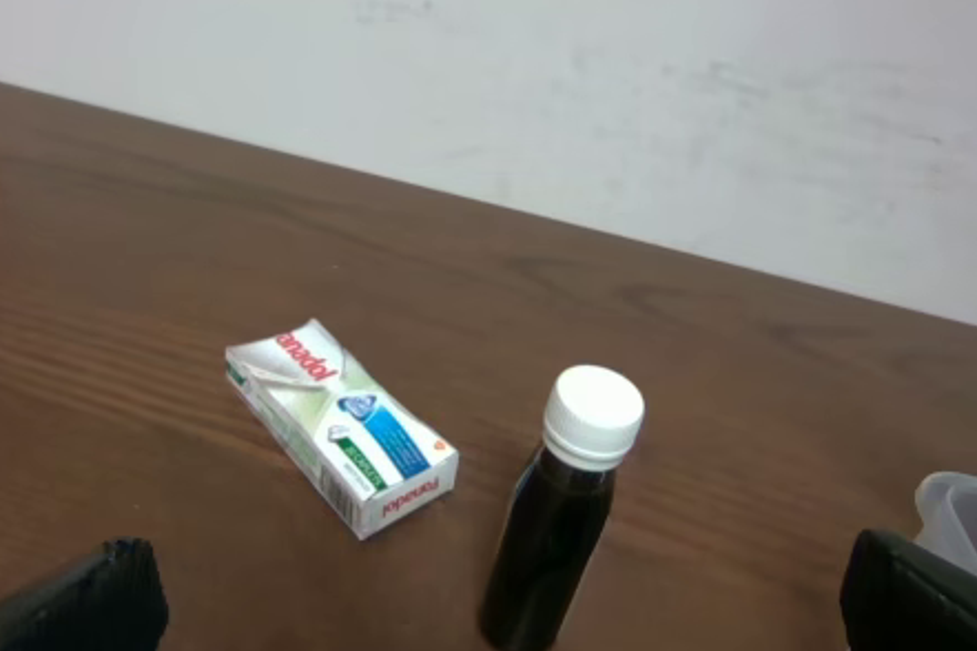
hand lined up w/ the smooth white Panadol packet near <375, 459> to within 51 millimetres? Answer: No
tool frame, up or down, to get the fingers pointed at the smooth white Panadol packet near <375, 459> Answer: Down.
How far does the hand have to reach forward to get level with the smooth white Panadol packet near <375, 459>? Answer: Roughly 16.8 centimetres.
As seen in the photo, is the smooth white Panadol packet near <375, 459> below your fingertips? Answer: No.
